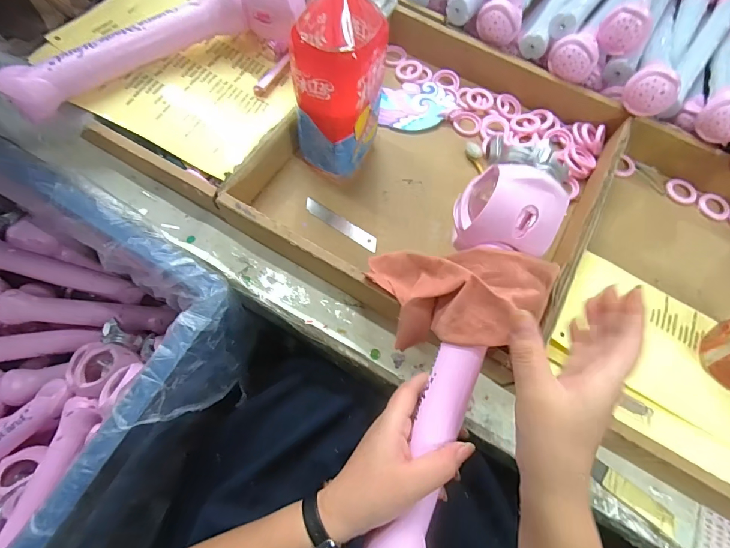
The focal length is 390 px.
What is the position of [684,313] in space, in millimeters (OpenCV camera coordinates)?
(349, 43, 429)

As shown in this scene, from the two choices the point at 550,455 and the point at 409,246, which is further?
the point at 409,246

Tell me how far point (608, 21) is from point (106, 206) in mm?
598

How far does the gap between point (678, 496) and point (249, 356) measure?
489 mm

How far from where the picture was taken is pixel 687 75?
50.4cm

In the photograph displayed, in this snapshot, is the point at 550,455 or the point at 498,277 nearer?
the point at 550,455

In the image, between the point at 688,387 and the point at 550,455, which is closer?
the point at 550,455

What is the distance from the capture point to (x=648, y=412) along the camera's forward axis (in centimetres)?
38.5

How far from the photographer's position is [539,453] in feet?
0.801

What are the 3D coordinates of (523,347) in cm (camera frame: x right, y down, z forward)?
(10.2, 4.8, 25.4)

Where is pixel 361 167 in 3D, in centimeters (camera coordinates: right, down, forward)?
(-0.4, -13.2, 49.1)

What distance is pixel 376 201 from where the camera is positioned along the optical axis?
1.547ft

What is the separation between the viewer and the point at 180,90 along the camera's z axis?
45.2 cm

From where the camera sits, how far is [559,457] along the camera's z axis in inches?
9.44

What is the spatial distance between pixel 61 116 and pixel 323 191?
0.284m

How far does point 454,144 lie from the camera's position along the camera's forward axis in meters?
0.505

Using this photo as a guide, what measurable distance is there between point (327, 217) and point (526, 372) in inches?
11.12

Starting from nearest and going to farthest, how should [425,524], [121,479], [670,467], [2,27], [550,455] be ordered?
1. [550,455]
2. [425,524]
3. [670,467]
4. [121,479]
5. [2,27]

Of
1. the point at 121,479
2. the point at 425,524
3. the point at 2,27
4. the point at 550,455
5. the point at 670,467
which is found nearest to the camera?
the point at 550,455

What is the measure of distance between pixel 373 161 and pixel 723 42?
516 millimetres

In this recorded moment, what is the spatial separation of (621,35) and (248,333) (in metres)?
0.581

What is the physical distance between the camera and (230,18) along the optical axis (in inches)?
18.09

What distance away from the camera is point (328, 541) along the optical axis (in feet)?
0.906
